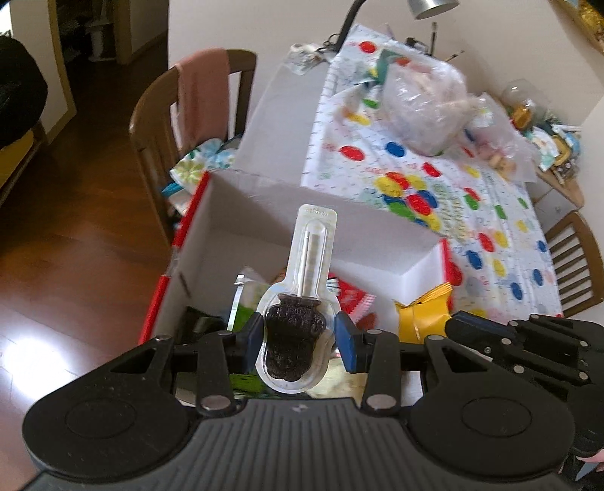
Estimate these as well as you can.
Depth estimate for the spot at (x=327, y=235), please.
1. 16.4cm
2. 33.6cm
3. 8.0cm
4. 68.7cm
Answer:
1. 16.4cm
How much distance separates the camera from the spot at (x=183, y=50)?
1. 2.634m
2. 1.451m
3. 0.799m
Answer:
3. 0.799m
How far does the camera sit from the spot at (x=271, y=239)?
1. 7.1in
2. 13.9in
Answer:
2. 13.9in
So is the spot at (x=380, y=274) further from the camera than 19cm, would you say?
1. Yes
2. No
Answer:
1. Yes
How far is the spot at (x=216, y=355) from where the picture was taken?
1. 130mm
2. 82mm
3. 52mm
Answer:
2. 82mm
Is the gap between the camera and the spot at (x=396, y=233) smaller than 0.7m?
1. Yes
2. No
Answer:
1. Yes
